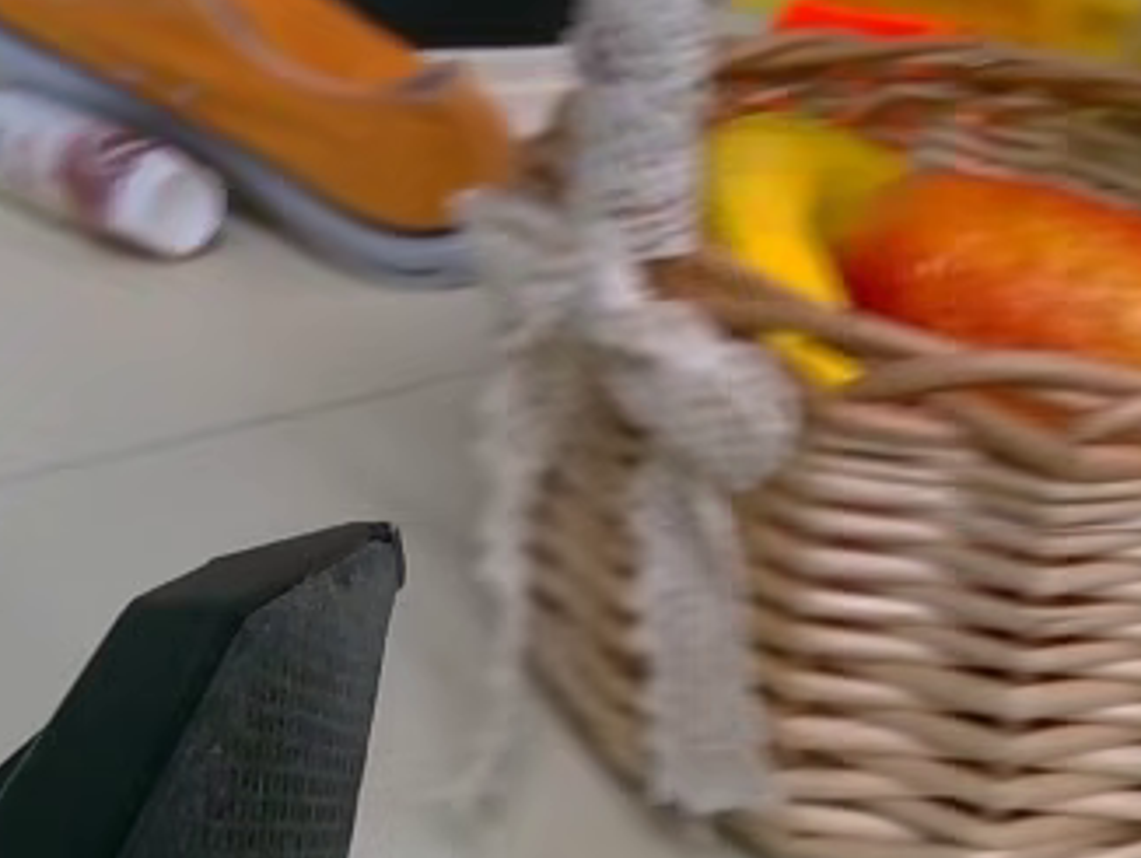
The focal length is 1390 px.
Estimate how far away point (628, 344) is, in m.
0.20
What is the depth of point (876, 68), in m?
0.35
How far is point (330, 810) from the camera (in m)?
0.09
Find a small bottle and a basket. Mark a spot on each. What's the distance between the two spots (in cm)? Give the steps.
Small bottle: pixel (64, 176), depth ≈ 45.3 cm
Basket: pixel (1083, 576), depth ≈ 20.2 cm
Offset in the image plane ≈ 29.7 cm
Depth offset = 45.3 − 20.2 = 25.1 cm
Straight-line distance = √(offset in the image plane² + depth offset²) = √(29.7² + 25.1²) = 38.9 cm
